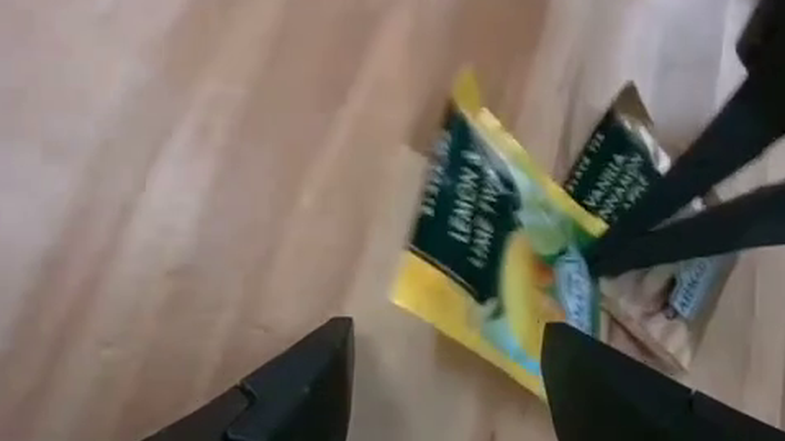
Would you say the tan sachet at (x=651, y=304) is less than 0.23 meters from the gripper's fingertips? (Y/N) Y
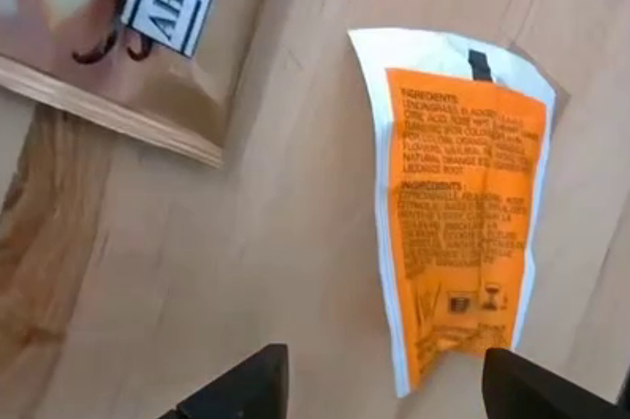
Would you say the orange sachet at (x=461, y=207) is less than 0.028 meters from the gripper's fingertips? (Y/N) N
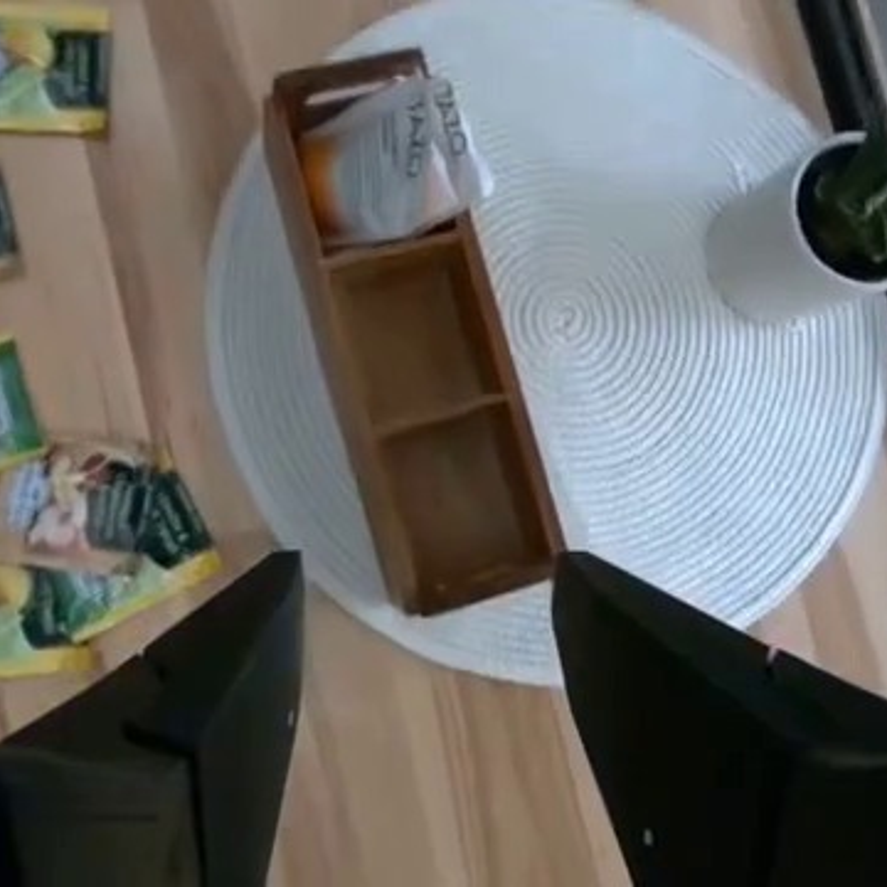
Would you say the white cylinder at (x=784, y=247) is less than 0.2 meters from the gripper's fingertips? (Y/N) N
